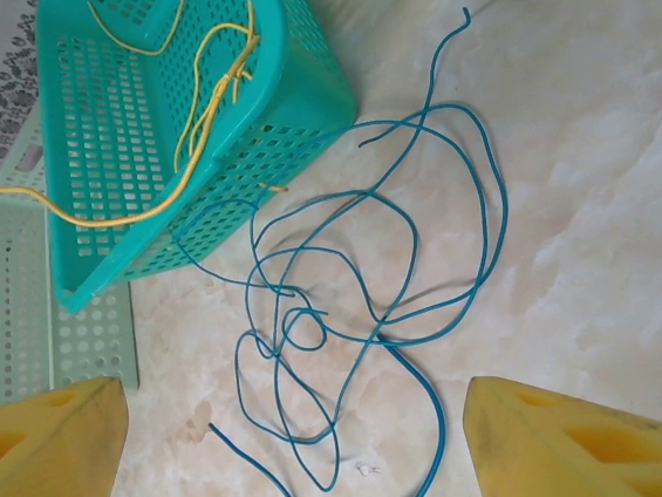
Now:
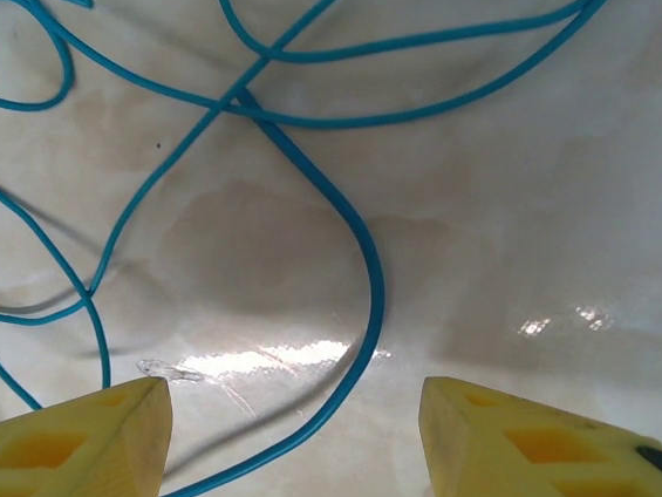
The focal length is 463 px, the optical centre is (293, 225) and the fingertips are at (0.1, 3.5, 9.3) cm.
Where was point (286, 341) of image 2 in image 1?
[412, 447]
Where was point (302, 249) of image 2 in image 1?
[410, 399]
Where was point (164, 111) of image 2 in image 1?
[355, 346]
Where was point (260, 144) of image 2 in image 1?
[388, 355]
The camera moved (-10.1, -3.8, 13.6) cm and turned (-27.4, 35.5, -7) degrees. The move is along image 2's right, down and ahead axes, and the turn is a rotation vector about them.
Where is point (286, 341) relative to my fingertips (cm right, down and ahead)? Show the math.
Same point in image 1: (412, 447)
Lens distortion: small
Without the rotation = (412, 447) rotated by (27.4, -35.5, 7) degrees = (98, 203)
Parallax in x = 98 − 286 = -188 px
Pixels from centre = 98 − 293 = -195 px
Depth = (focal length × move right − pixels from centre × move ahead) / parallax = (463 × (-10.1) − (-195) × 13.6) / (-188) = (-4676.3 − (-2652)) / (-188) = -2024.3 / (-188) = 10.8 cm
Right of the camera = (x − centre x) × depth / focal length = (286 − 293) × 10.8 / 463 = -0.2 cm
Down from the camera = (y − centre y) × depth / focal length = (341 − 225) × 10.8 / 463 = 2.7 cm
Offset = (right, down, depth) − fingertips = (-0.2, 2.7, 10.8) − (0.1, 3.5, 9.3) = (-0.3, -0.8, 1.5) cm
Would the fingertips close on that exact spot? no
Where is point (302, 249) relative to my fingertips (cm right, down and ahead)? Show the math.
Same point in image 1: (410, 399)
Lens distortion: small
Without the rotation = (410, 399) rotated by (27.4, -35.5, 7) degrees = (100, 160)
Parallax in x = 100 − 302 = -202 px
Pixels from centre = 100 − 293 = -193 px
Depth = (focal length × move right − pixels from centre × move ahead) / parallax = (463 × (-10.1) − (-193) × 13.6) / (-202) = (-4676.3 − (-2624.8)) / (-202) = -2051.5 / (-202) = 10.2 cm
Right of the camera = (x − centre x) × depth / focal length = (302 − 293) × 10.2 / 463 = 0.2 cm
Down from the camera = (y − centre y) × depth / focal length = (249 − 225) × 10.2 / 463 = 0.5 cm
Offset = (right, down, depth) − fingertips = (0.2, 0.5, 10.2) − (0.1, 3.5, 9.3) = (0.1, -3.0, 0.9) cm
Would the fingertips close on that exact spot? no
